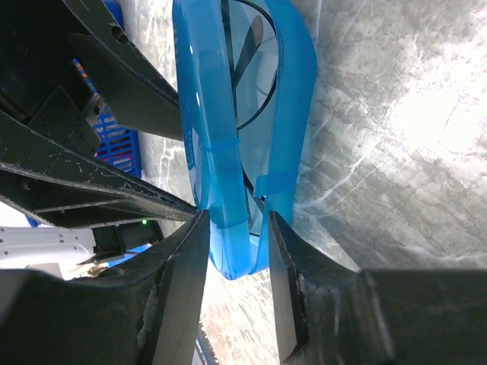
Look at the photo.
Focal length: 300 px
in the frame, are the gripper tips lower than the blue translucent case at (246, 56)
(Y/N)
Y.

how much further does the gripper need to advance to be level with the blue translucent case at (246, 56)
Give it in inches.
Approximately 1.5 in.

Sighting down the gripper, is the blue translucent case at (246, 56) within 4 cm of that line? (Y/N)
N.

